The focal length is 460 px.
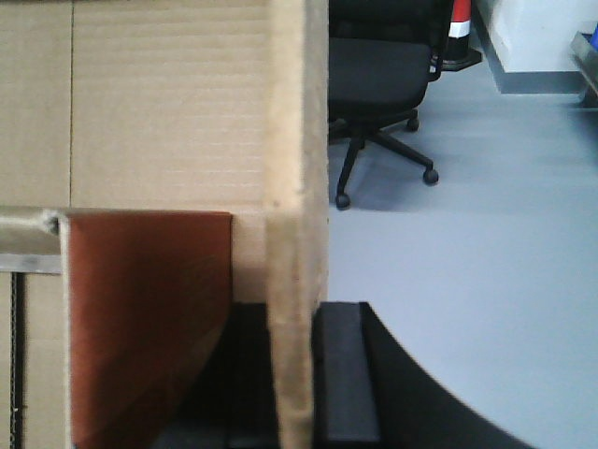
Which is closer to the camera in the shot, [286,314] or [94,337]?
[286,314]

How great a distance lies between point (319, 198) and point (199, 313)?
0.10 meters

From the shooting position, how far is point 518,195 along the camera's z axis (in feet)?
4.60

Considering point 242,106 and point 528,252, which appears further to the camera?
point 528,252

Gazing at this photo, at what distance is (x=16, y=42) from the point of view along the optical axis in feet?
0.95

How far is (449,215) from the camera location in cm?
137.8

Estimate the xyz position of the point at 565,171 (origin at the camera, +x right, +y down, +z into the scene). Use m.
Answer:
(0.830, -0.118, 1.453)

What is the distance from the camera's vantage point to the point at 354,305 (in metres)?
0.10

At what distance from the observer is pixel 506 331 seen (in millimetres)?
1152

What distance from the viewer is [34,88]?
0.29 metres

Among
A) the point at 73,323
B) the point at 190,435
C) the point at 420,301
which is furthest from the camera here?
the point at 420,301

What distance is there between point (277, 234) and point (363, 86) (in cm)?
126.8

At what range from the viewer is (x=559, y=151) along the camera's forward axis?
150.0 cm

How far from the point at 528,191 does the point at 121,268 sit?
1.49 m

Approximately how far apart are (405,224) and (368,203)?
0.444ft

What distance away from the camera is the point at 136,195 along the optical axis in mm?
274

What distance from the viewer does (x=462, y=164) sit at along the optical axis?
1.56 meters

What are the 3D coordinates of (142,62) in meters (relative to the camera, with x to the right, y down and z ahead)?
(-0.094, -0.088, 0.280)

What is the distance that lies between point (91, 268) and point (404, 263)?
123.3 centimetres

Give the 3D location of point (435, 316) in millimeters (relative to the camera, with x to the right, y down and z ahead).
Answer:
(346, 271, 1175)

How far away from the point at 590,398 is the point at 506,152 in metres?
0.76

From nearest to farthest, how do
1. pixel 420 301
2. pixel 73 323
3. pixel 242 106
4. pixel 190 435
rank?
pixel 190 435
pixel 73 323
pixel 242 106
pixel 420 301

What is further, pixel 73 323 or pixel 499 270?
pixel 499 270
